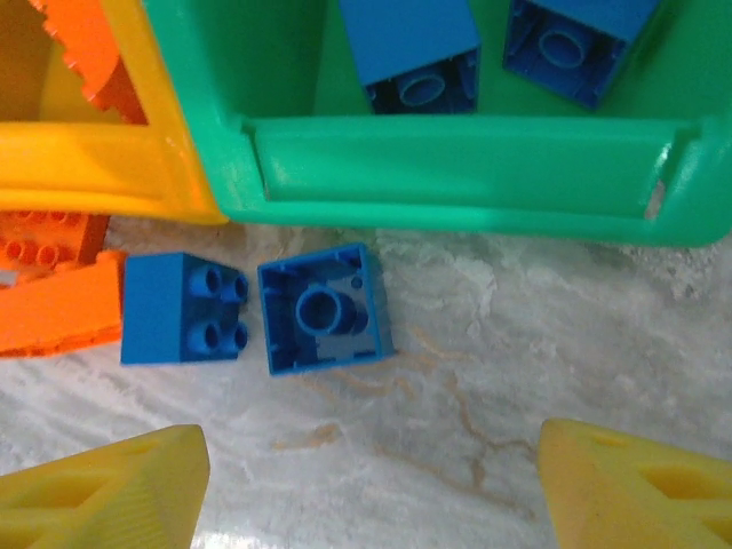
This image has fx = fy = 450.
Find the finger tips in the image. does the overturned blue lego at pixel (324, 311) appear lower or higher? Higher.
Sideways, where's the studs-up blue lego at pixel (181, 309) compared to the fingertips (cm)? 5 cm to the left.
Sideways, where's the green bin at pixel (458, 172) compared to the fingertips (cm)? 2 cm to the right.
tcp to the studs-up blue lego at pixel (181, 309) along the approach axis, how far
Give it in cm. About 4 cm.
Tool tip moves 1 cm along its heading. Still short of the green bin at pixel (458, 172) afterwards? Yes.
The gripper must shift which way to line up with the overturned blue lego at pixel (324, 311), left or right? Left.
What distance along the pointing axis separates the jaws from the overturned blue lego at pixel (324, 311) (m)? About 0.04 m.
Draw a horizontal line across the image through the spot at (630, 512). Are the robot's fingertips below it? No.
